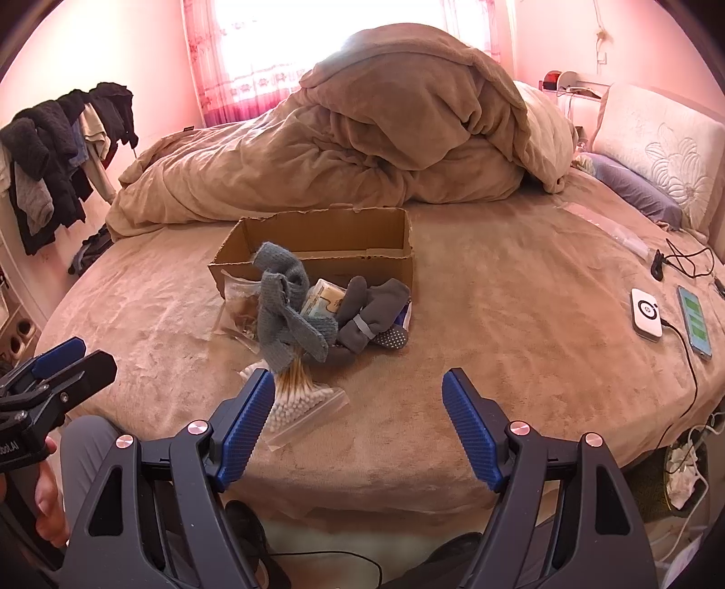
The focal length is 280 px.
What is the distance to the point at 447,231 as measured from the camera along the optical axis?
45.6 cm

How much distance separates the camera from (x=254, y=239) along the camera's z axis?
1.387 feet

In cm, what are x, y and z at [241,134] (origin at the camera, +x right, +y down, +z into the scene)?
(-33.5, -46.7, 65.3)

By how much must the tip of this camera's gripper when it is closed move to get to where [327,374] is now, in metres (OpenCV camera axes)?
(-0.032, 0.042, 0.146)

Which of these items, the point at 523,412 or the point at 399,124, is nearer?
the point at 523,412

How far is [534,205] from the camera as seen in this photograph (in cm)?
53.4

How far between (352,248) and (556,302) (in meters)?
0.31

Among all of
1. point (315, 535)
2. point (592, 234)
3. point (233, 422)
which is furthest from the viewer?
point (592, 234)

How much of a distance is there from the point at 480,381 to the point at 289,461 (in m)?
0.20

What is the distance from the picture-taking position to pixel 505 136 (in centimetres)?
43.4

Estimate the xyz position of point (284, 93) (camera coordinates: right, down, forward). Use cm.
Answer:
(-71.7, -199.2, 213.1)

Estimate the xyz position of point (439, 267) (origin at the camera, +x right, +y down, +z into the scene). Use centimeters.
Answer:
(11.4, -4.2, 38.1)

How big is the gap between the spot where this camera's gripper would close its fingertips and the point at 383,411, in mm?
133

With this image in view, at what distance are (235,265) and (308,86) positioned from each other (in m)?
0.41

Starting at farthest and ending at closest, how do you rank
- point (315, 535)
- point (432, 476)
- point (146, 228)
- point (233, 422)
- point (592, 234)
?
1. point (146, 228)
2. point (592, 234)
3. point (315, 535)
4. point (432, 476)
5. point (233, 422)

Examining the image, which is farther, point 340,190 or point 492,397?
point 340,190

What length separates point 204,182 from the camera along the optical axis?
53.7cm

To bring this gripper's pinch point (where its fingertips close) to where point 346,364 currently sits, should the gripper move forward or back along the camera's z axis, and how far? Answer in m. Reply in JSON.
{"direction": "forward", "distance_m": 0.136}

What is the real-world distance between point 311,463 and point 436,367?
0.496 feet

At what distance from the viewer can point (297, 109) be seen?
488mm

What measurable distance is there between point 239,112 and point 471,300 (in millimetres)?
3064

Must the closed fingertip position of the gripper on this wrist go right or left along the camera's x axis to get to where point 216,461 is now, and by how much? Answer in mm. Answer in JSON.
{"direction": "left", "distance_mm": 43}

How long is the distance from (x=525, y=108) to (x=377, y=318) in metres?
0.48

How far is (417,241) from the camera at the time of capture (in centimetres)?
43.7

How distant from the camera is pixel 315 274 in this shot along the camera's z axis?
31.3 cm

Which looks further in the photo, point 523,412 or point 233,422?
point 523,412

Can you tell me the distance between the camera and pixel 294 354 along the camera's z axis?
0.23 m
